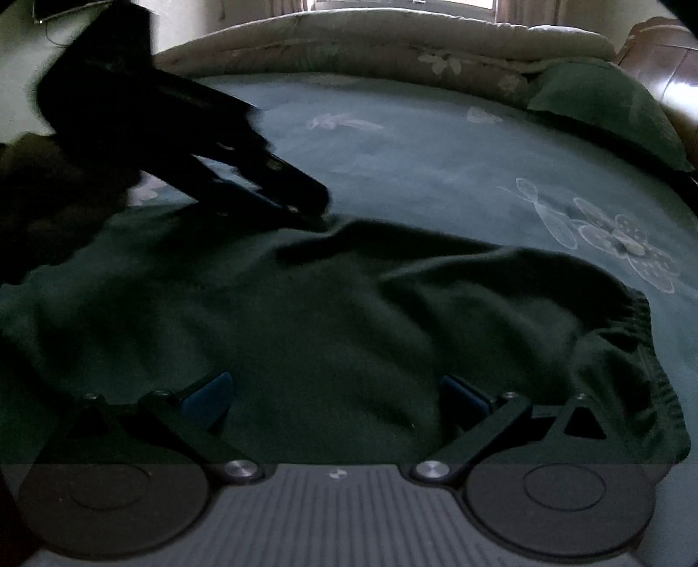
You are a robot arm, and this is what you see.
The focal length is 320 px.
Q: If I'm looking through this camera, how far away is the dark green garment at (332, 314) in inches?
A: 6.9 in
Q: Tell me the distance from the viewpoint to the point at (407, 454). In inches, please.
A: 4.8 in
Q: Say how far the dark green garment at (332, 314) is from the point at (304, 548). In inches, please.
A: 5.5 in
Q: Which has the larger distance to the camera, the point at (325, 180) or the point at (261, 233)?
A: the point at (325, 180)
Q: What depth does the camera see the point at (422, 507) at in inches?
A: 1.8 in
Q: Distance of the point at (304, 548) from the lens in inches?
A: 1.4 in
